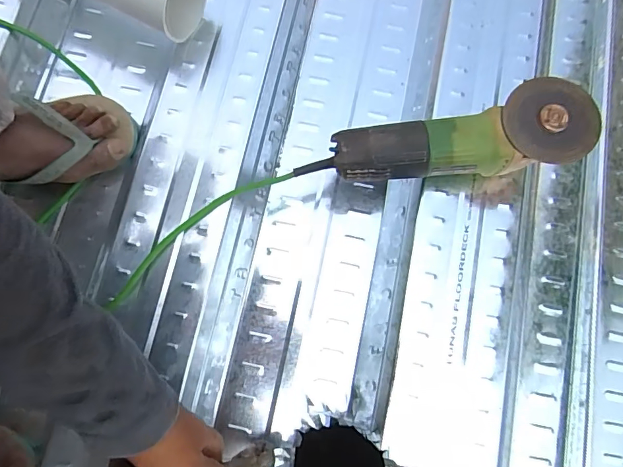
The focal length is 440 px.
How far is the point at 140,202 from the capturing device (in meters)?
0.506

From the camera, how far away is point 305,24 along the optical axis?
61.3 centimetres

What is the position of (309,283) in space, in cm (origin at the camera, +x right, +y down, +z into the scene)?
(-0.2, 6.1, 53.0)

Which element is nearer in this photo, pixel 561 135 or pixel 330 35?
pixel 561 135

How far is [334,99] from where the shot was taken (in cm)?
58.3

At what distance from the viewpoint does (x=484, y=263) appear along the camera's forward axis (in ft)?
1.623

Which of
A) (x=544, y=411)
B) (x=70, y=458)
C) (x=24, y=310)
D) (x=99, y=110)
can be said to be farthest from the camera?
(x=99, y=110)

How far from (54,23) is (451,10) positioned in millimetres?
543

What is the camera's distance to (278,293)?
0.528 metres

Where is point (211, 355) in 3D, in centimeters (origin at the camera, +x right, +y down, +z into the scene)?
(-11.3, 13.8, 49.7)

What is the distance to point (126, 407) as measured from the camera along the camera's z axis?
1.055ft

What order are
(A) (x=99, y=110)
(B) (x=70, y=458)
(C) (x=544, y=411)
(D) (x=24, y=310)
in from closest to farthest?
(D) (x=24, y=310) < (B) (x=70, y=458) < (C) (x=544, y=411) < (A) (x=99, y=110)

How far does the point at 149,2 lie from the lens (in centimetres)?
49.8

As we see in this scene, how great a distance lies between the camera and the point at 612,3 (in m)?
0.626

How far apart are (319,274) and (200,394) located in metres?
0.190

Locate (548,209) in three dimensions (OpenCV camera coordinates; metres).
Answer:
(0.304, -0.031, 0.565)

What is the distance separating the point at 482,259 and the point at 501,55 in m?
0.257

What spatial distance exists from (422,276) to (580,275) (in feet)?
0.704

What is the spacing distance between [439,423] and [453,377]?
49mm

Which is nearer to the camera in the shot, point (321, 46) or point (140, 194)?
point (140, 194)

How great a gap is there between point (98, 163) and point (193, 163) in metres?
0.123

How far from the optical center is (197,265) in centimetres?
49.2
